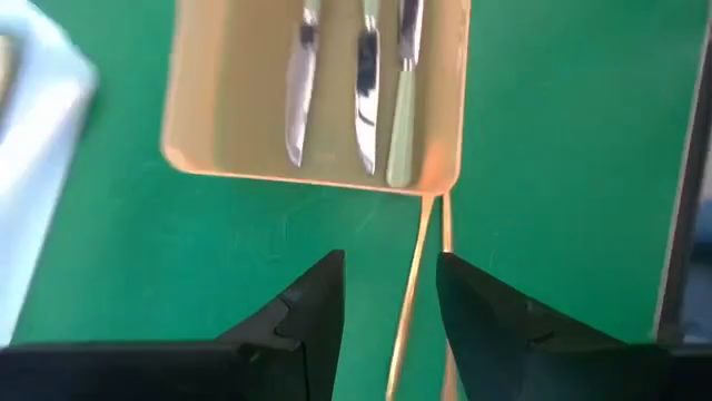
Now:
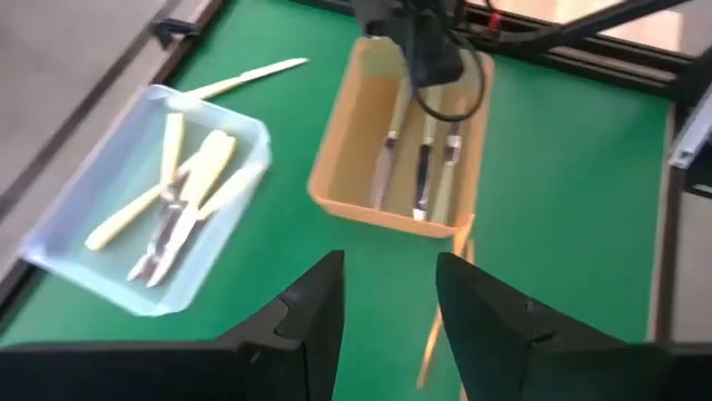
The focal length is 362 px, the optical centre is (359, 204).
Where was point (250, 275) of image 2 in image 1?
[102, 287]
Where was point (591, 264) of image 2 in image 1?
[602, 201]
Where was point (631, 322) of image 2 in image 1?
[643, 271]
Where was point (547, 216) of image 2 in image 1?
[550, 137]
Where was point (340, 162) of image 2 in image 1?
[224, 71]
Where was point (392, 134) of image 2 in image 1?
[310, 16]
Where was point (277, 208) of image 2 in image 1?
[125, 168]
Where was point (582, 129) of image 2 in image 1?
out of view
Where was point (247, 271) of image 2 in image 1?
[95, 281]
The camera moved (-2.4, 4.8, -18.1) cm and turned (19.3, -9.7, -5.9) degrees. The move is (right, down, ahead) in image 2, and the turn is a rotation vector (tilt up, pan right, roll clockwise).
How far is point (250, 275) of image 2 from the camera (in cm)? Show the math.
Same point in image 1: (102, 287)
Lens distortion: small
Without the rotation = (102, 287) rotated by (-19.3, 9.7, 5.9) degrees = (147, 388)
Shift in y = 388 - 275 = 113 px
Pixels from centre = 388 - 204 = 184 px
Depth = (focal length * move down - pixels from centre * move ahead) / shift = (362 * 4.8 - 184 * (-18.1)) / 113 = (1737.6 - (-3330.4)) / 113 = 5068 / 113 = 44.8 cm
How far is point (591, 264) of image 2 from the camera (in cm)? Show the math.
Same point in image 1: (602, 201)
Lens distortion: small
Without the rotation = (602, 201) rotated by (-19.3, 9.7, 5.9) degrees = (720, 373)
Shift in x = 720 - 591 = 129 px
Pixels from centre = 720 - 359 = 361 px
Depth = (focal length * move right - pixels from centre * move ahead) / shift = (362 * (-2.4) - 361 * (-18.1)) / 129 = (-868.8 - (-6534.1)) / 129 = 5665.3 / 129 = 43.9 cm
